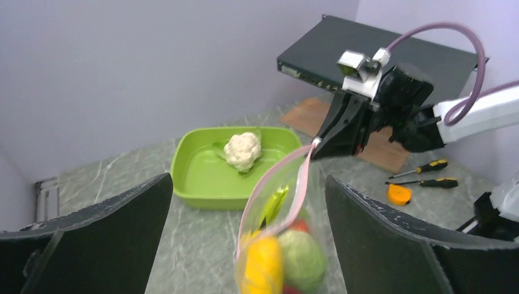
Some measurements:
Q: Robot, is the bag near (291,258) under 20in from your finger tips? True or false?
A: True
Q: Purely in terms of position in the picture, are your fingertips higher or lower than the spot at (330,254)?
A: Higher
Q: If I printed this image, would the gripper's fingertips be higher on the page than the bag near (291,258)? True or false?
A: True
